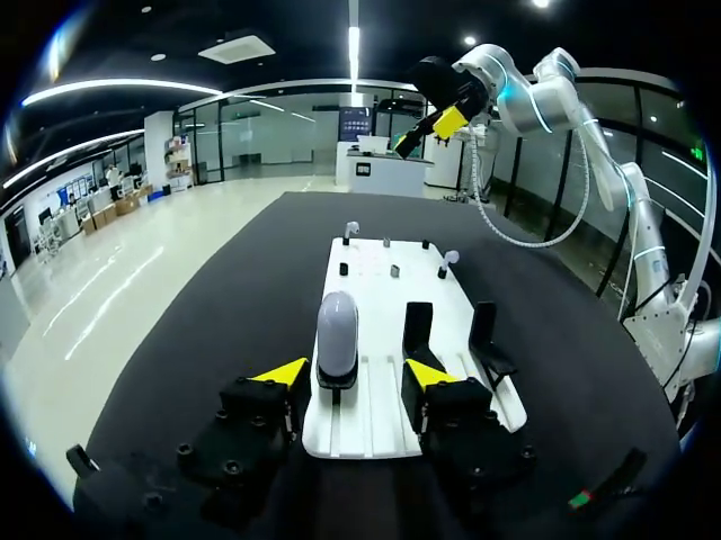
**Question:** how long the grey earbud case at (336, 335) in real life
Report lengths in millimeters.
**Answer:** 50 mm

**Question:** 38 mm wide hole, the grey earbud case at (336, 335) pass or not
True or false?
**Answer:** true

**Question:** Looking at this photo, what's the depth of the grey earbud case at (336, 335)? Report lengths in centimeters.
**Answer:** 12.8 cm

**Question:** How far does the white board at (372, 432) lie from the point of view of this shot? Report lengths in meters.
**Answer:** 0.120 m

